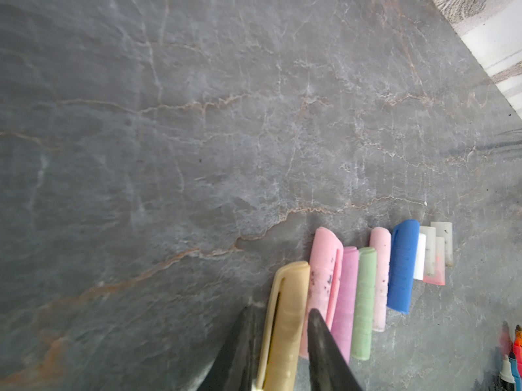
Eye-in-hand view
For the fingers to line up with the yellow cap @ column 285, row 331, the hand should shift 4 mm right.
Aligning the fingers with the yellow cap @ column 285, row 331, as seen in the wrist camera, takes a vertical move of 9 mm down.
